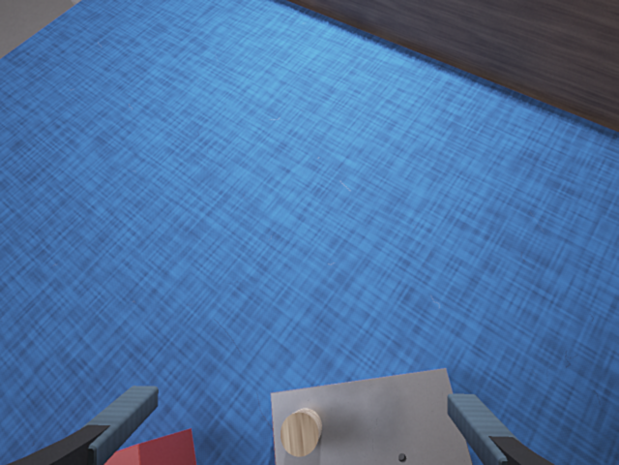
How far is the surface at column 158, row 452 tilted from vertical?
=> approx. 0°
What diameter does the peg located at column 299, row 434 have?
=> approx. 2 cm
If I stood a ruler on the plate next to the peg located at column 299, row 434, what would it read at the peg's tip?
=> approx. 3 cm
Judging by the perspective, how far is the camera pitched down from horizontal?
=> approx. 66°
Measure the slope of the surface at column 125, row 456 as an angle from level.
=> approx. 0°
